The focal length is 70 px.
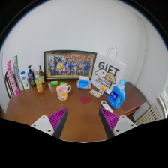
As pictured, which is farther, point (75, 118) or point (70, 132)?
point (75, 118)

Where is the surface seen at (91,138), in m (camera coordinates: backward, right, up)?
(-0.279, 0.044, -0.322)

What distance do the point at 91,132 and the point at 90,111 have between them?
0.169 metres

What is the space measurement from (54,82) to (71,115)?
414 millimetres

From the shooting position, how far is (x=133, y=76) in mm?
1189

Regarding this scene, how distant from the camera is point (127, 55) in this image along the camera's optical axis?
2.880 feet

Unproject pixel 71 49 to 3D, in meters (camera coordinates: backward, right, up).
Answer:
(-0.674, -0.148, 0.399)

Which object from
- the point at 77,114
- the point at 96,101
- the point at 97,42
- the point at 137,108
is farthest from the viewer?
the point at 137,108

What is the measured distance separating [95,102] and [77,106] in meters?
0.162

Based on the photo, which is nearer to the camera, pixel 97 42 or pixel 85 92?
pixel 85 92

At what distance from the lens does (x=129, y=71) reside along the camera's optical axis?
3.569 ft

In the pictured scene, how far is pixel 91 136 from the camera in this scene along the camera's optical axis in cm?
28.9

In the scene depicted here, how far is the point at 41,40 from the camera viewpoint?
1.625 feet

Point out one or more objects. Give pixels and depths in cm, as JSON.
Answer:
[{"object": "blue bottle", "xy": [116, 94], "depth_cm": 47.5}, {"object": "brown wooden table", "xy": [75, 109], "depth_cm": 46.0}, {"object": "pink coaster", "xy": [85, 98], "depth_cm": 56.9}, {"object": "pink mug", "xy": [64, 91], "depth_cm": 47.1}, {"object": "small white card", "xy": [94, 91], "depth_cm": 63.9}, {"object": "orange bottle", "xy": [40, 79], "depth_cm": 47.0}]

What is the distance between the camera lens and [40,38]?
0.479 meters

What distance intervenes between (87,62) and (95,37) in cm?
35.3

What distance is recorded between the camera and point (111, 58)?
0.529 metres

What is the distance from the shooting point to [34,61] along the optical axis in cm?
60.7
